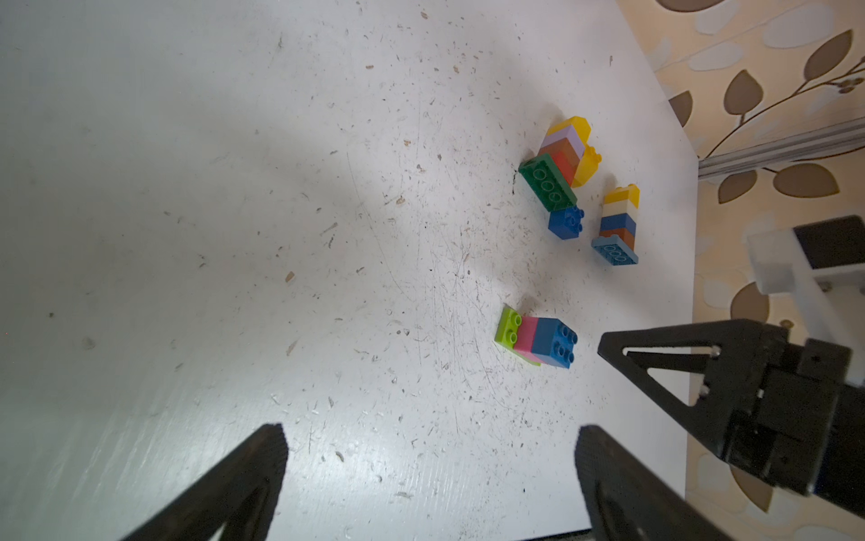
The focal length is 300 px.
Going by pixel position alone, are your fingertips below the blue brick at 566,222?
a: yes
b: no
a: yes
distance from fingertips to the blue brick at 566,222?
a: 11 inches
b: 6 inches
a: 11 inches
